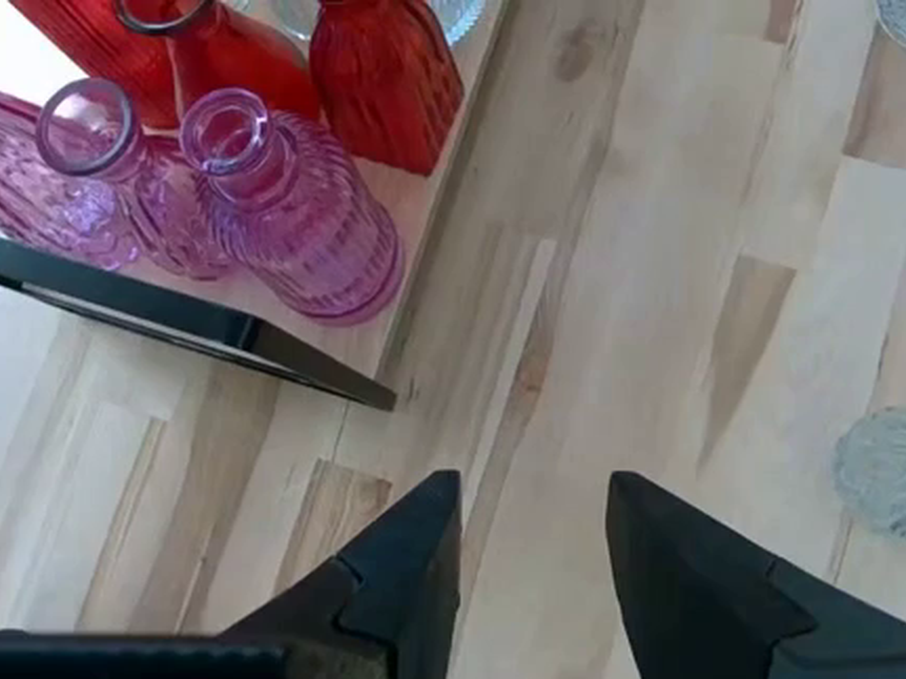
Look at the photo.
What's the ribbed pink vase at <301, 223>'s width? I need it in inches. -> Approx. 2.2 in
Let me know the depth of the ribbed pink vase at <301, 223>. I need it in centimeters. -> Approx. 24.5 cm
